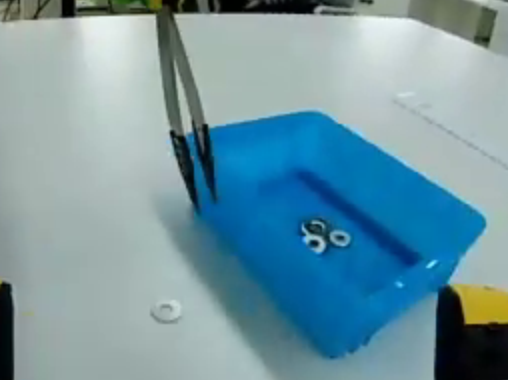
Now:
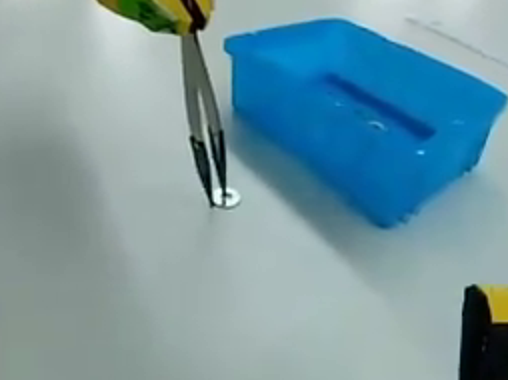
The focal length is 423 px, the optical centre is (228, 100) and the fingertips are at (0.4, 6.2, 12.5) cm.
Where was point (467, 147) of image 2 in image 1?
[435, 276]
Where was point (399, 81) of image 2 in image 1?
[372, 186]
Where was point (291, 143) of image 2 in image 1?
[244, 257]
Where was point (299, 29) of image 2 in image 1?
[271, 122]
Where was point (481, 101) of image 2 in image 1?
[457, 224]
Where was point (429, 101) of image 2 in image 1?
[401, 214]
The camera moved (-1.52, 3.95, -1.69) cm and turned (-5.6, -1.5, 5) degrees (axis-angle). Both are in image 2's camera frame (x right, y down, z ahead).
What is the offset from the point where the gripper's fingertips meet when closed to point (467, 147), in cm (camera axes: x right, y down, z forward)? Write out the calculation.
Match in image 1: (435, 276)
Lens distortion: too large to triangulate
Estimated depth ≈ 21.1 cm
Right of the camera ≈ 13.5 cm
Down from the camera ≈ 2.6 cm
Offset = (right, down, depth) - fingertips = (13.5, 2.6, 21.1) - (0.4, 6.2, 12.5) = (13.1, -3.6, 8.6) cm
Would the fingertips close on that exact spot? no
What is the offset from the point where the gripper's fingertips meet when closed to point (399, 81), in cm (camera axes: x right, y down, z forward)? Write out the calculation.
Match in image 1: (372, 186)
Lens distortion: too large to triangulate
Estimated depth ≈ 30.4 cm
Right of the camera ≈ 13.0 cm
Down from the camera ≈ -1.5 cm
Offset = (right, down, depth) - fingertips = (13.0, -1.5, 30.4) - (0.4, 6.2, 12.5) = (12.6, -7.7, 17.9) cm
Would the fingertips close on that exact spot? no
